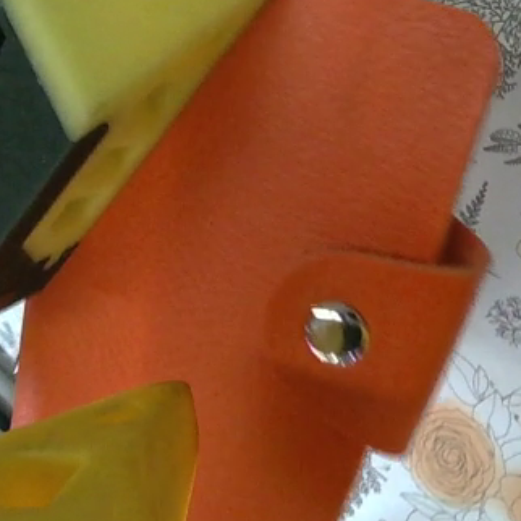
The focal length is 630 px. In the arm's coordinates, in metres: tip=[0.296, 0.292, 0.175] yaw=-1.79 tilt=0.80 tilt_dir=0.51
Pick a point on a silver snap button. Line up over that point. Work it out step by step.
Silver snap button: pixel (337, 332)
Spot straight below the gripper: (381, 402)
Gap right in the image ≈ -0.005 m
Gap up in the image ≈ 0.011 m
Image right, in the arm's axes = (cos(yaw), sin(yaw)) = (cos(-1.79), sin(-1.79)) = (-0.217, -0.976)
Image up, in the arm's axes = (-sin(yaw), cos(yaw)) = (0.976, -0.217)
Move = gap right × image right + gap up × image up = -0.005 × (-0.217, -0.976) + 0.011 × (0.976, -0.217) = (0.012, 0.002) m
Goal = tip + move = (0.296, 0.292) + (0.012, 0.002) = (0.308, 0.294) m
Length of the move = √(0.012² + 0.002²) = 0.012 m
Lined up already (within 0.02 m)? 0.012 < 0.02, so yes
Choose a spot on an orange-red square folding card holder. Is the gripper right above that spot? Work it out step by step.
Orange-red square folding card holder: pixel (269, 267)
Spot straight below the gripper: (381, 402)
Gap right in the image ≈ -0.015 m
Gap up in the image ≈ 0.021 m
Image right, in the arm's axes = (cos(yaw), sin(yaw)) = (cos(-1.79), sin(-1.79)) = (-0.217, -0.976)
Image up, in the arm's axes = (-sin(yaw), cos(yaw)) = (0.976, -0.217)
Move = gap right × image right + gap up × image up = -0.015 × (-0.217, -0.976) + 0.021 × (0.976, -0.217) = (0.024, 0.010) m
Goal = tip + move = (0.296, 0.292) + (0.024, 0.010) = (0.320, 0.302) m
Length of the move = √(0.024² + 0.010²) = 0.026 m
Lined up (within 0.02 m)? 0.026 ≥ 0.02, so no
